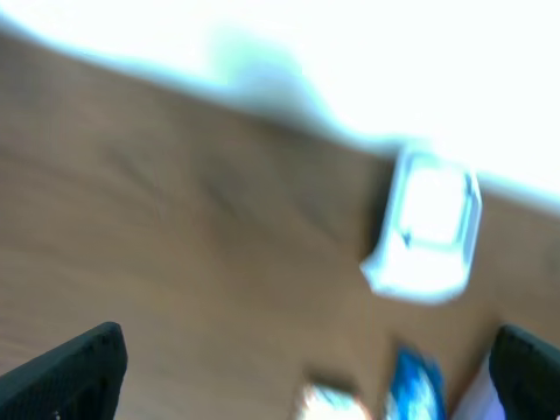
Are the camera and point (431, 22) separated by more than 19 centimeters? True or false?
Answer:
true
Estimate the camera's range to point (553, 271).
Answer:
45.4 centimeters
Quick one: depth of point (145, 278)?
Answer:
33.1 centimeters
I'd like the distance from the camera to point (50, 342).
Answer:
30.1 centimeters
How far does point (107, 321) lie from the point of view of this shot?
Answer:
32.2 centimeters
